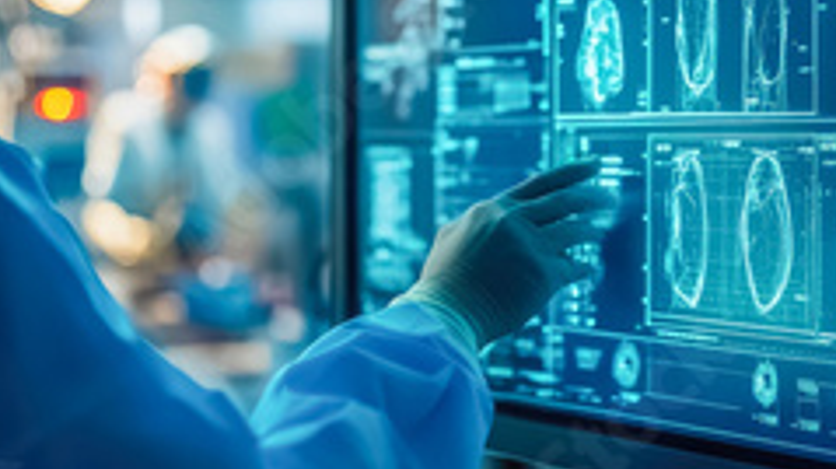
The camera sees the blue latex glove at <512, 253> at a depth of 1.35 m.
